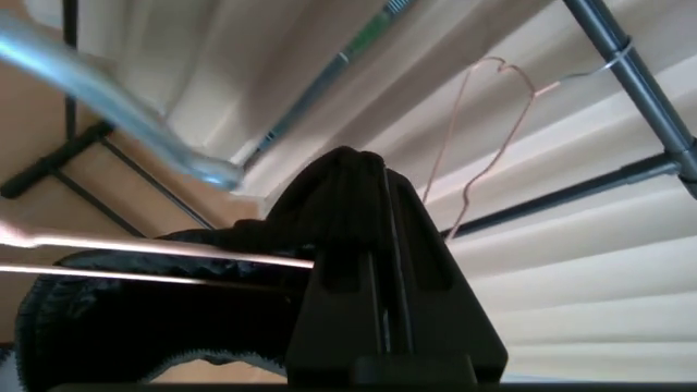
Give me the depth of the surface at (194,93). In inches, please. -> 39.7 in, roughly.
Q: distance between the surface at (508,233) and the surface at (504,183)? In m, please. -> They're about 0.131 m apart.
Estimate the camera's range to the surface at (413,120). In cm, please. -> Approximately 74.0 cm.
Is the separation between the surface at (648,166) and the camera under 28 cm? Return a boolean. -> false
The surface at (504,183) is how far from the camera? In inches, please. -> Its depth is about 31.1 in.
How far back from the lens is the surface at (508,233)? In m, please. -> Maybe 0.836 m.
